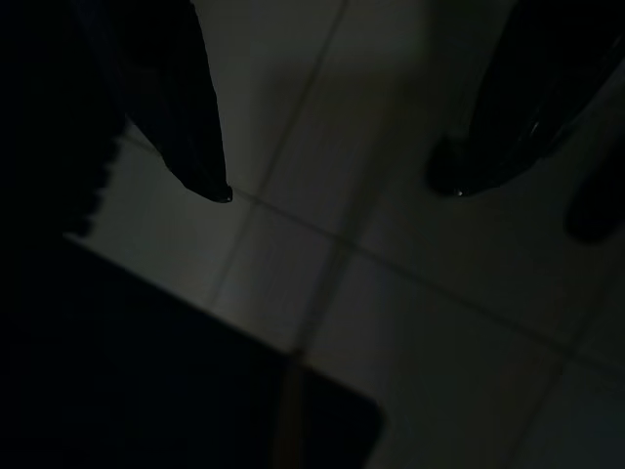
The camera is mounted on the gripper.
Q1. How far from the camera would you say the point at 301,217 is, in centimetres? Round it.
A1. 69 cm

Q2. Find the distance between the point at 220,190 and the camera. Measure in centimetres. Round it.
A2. 11 cm

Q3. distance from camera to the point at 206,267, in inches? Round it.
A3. 29 in

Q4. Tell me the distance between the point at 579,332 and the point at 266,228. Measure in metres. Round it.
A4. 0.55 m

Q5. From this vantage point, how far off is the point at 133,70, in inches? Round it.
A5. 3 in

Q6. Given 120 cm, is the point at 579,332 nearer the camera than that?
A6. Yes

